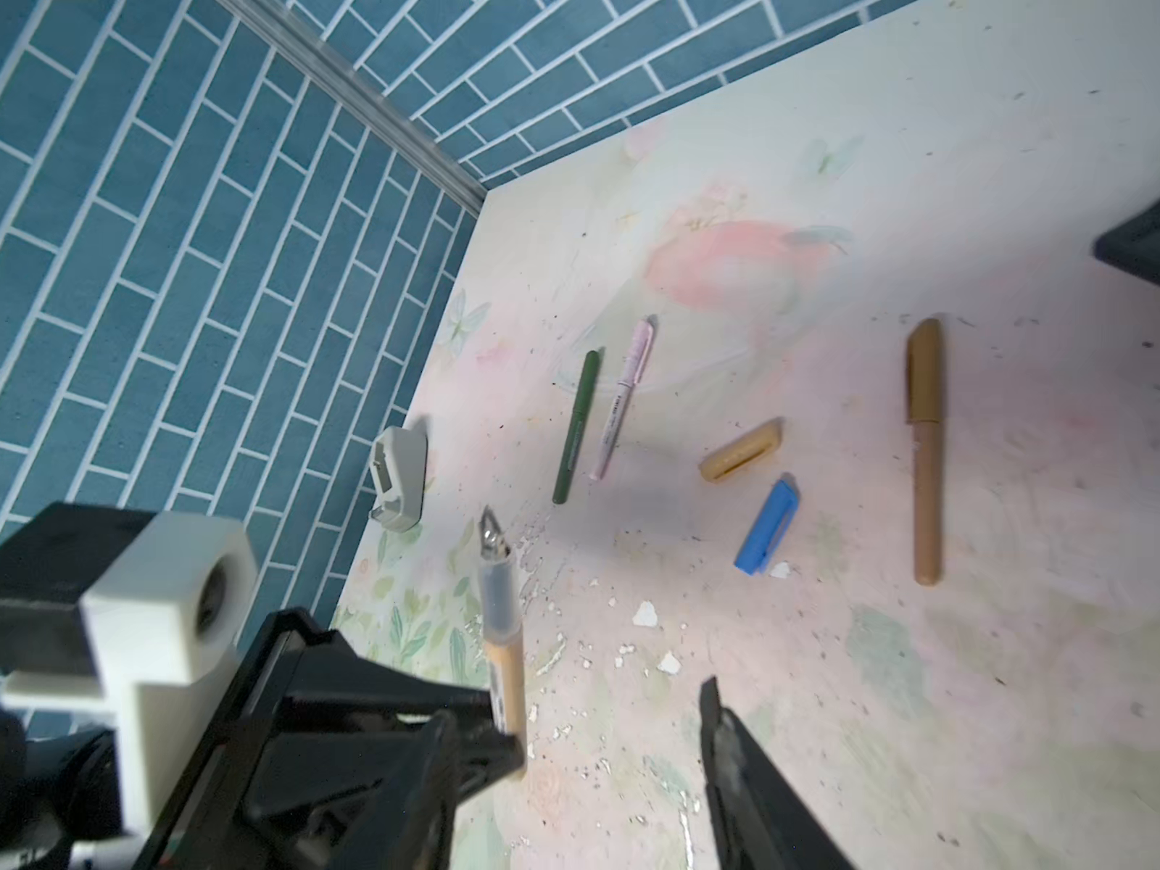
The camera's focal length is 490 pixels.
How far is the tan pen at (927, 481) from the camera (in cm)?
25.5
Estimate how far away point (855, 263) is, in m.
0.329
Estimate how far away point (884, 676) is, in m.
0.251
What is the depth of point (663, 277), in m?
0.446
